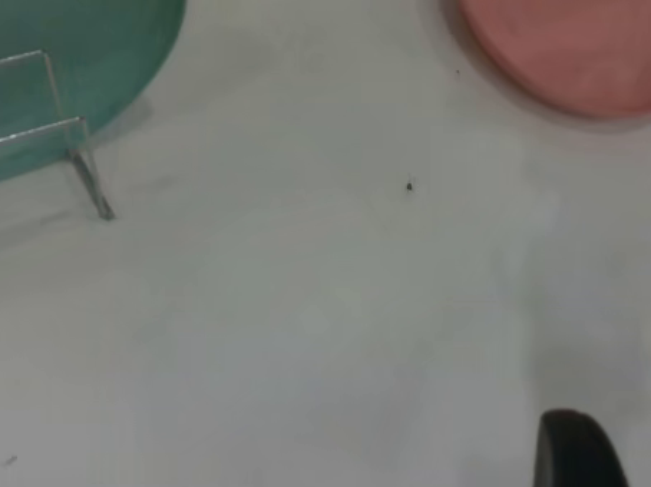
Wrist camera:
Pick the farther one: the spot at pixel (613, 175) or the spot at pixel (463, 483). the spot at pixel (613, 175)
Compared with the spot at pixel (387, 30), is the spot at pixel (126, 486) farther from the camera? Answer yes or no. no
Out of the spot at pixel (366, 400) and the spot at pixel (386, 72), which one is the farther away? the spot at pixel (386, 72)
